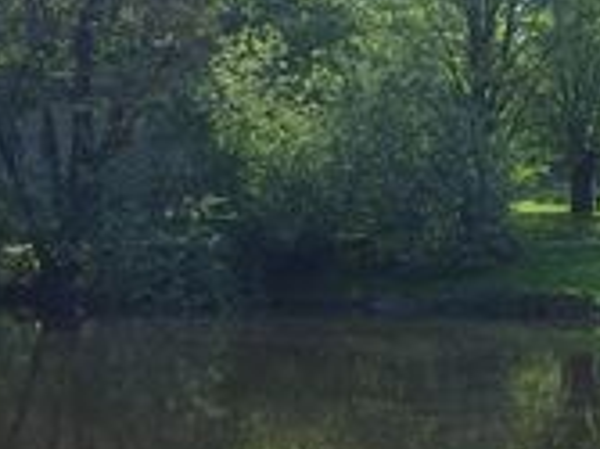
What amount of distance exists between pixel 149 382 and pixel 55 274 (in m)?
14.7

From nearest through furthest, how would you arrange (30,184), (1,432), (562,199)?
(1,432)
(30,184)
(562,199)

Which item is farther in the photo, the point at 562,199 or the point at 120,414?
the point at 562,199

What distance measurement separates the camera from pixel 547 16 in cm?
5056

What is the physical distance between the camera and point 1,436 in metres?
24.2

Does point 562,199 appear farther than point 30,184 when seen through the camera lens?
Yes

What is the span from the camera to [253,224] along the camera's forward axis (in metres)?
44.8

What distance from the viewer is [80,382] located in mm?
30108

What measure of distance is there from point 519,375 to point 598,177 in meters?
29.0

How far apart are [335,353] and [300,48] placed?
843 inches

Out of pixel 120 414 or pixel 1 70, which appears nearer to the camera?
pixel 120 414

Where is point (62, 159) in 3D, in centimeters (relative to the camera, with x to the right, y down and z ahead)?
(-641, -174, 4549)

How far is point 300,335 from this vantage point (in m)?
37.2

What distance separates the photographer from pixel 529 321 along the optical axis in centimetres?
3969

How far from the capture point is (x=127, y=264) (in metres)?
42.7

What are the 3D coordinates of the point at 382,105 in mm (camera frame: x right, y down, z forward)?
(2156, -3071, 43325)

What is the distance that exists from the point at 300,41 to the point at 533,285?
14715 mm

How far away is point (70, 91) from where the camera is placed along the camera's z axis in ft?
148

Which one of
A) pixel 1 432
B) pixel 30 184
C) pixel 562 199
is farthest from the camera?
pixel 562 199

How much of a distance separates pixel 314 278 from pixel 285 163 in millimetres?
3745

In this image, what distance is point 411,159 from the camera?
43051 millimetres

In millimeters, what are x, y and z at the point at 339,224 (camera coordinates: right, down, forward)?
(1065, 7, 44466)

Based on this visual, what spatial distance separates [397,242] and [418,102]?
370 cm
